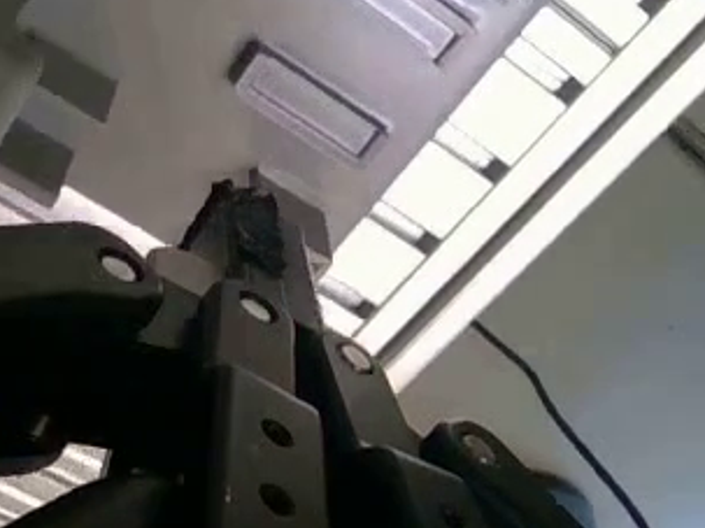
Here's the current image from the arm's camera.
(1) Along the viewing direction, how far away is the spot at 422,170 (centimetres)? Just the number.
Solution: 36.2
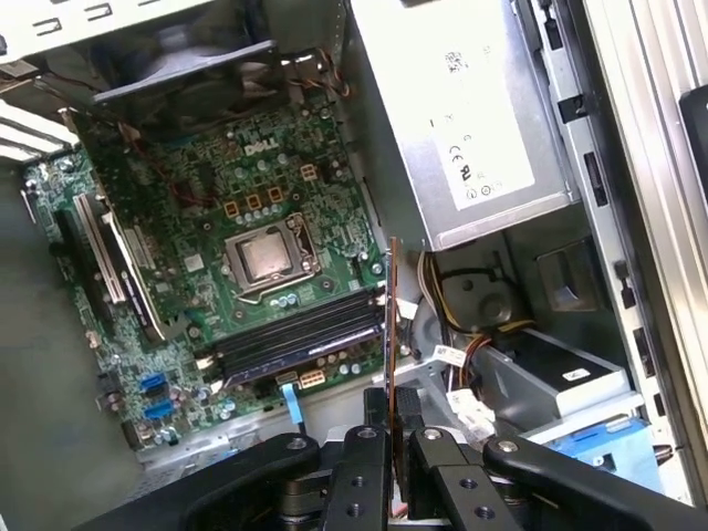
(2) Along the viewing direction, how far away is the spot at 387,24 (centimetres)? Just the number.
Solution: 20.9
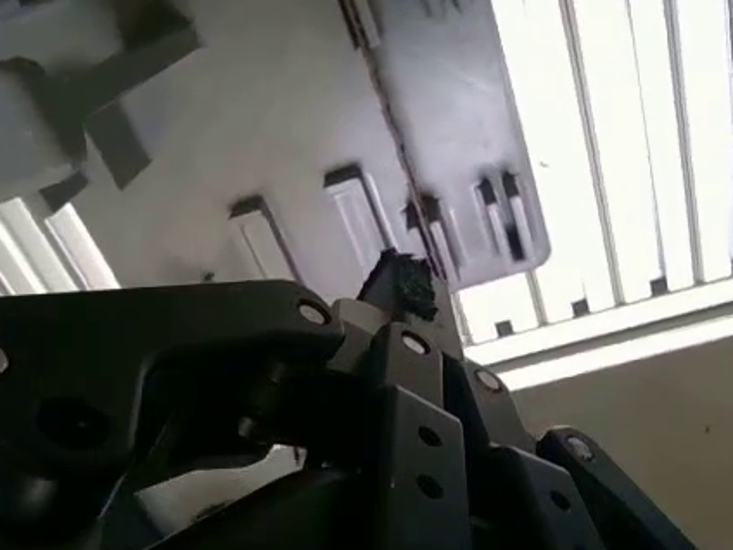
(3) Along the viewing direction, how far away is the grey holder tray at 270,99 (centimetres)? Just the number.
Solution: 29.7
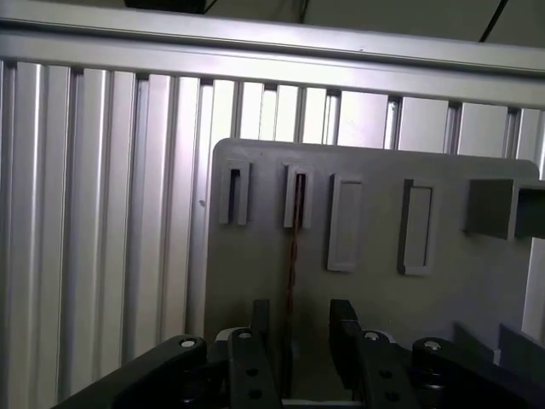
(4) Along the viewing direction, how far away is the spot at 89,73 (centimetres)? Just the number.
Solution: 20.5
